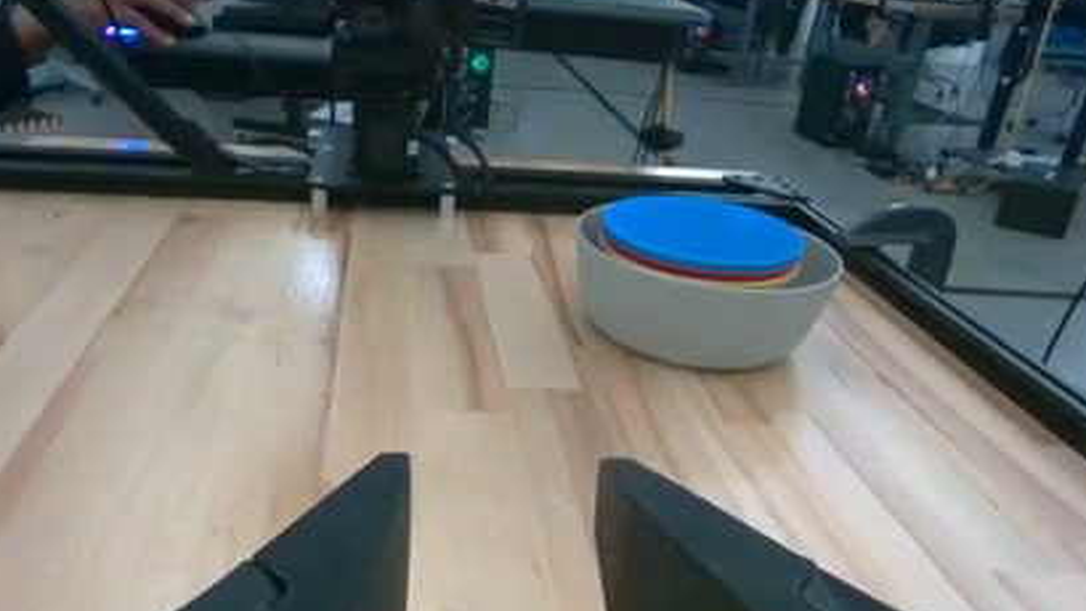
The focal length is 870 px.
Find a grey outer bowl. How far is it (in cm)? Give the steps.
Location: (691, 322)
Edge pixels: (579, 282), (822, 307)
Size in pixels = √((822 − 579)² + (307 − 282)²) = 244 px
Physical size ≈ 13.8 cm
Depth = focal length × physical size / size in pixels = 870 × 13.8 / 244 = 49.2 cm
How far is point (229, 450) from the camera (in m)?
0.401
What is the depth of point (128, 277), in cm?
56.9
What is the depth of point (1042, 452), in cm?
44.5
